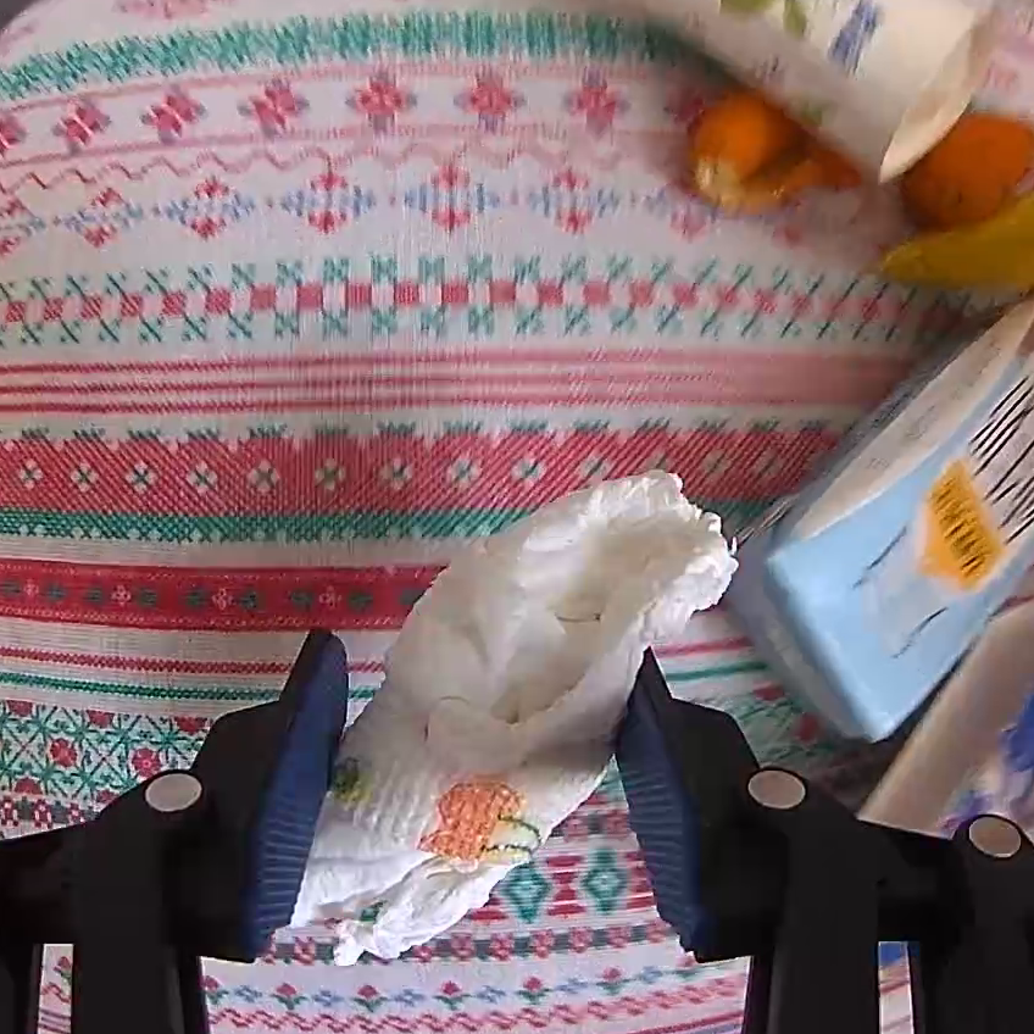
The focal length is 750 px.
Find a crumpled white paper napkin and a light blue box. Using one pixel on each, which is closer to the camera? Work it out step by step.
Crumpled white paper napkin: at (528, 648), depth ≈ 10.7 cm
Light blue box: at (930, 538), depth ≈ 13.0 cm
Compare the depths: 10.7 < 13.0
Closer: crumpled white paper napkin
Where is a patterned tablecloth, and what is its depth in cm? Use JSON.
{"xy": [248, 343], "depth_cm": 15.9}
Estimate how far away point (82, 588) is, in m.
0.146
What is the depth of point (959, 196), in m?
0.163
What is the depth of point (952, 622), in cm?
13.0
